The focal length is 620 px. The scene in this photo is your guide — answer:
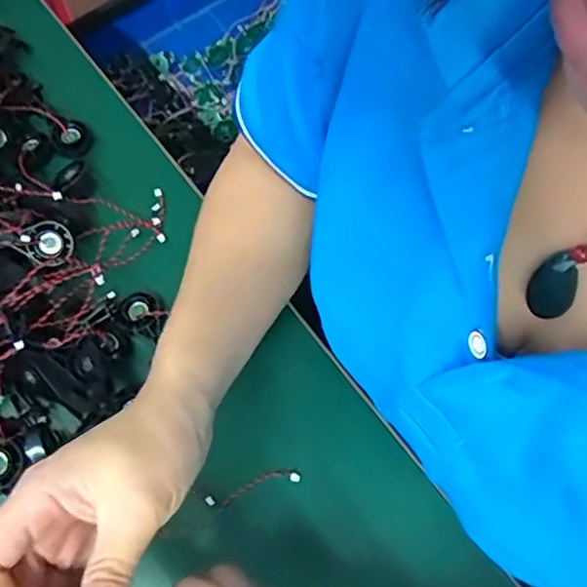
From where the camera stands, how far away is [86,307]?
0.41 meters

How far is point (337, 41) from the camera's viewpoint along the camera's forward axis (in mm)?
269

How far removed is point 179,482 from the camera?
0.898 feet

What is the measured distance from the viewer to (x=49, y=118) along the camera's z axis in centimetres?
47.4

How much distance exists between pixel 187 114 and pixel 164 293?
0.40m

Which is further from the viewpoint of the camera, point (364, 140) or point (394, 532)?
point (394, 532)

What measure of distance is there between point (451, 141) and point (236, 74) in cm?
66.4

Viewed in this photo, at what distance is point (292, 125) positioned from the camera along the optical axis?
0.33m

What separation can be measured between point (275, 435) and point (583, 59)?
1.048 ft

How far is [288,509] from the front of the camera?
373mm

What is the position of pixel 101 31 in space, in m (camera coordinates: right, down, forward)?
(-0.242, -0.331, 0.782)

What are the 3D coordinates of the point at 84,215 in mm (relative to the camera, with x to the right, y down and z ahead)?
(-145, -55, 430)

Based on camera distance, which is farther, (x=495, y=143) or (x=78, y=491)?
(x=78, y=491)

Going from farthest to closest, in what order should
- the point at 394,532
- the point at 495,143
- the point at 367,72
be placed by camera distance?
the point at 394,532 → the point at 367,72 → the point at 495,143

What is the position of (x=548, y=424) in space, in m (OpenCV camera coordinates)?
(0.087, 0.045, 0.212)

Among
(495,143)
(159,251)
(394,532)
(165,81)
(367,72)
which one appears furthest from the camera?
(165,81)

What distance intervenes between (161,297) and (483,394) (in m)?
0.26

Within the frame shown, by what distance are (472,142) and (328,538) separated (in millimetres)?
263

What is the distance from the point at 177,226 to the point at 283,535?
222mm

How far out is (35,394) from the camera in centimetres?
40.5

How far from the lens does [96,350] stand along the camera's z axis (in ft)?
1.28

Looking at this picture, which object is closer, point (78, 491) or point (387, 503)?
point (78, 491)

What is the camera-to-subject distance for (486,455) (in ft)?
0.77
